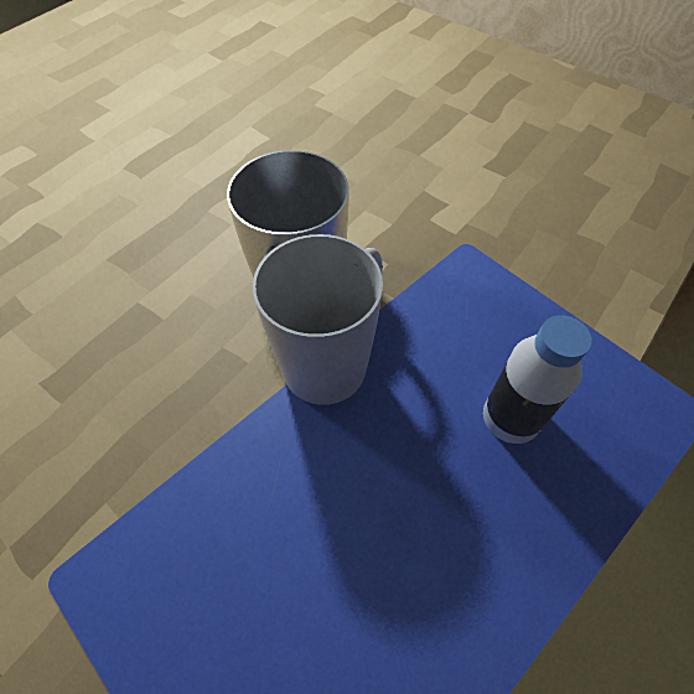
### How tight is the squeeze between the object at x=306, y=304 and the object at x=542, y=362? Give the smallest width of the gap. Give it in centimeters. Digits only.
9.4

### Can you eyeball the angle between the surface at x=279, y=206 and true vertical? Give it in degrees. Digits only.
4

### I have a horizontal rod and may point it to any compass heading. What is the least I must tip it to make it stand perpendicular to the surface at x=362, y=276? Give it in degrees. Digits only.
3

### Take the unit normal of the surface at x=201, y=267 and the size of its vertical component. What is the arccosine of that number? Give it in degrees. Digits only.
0

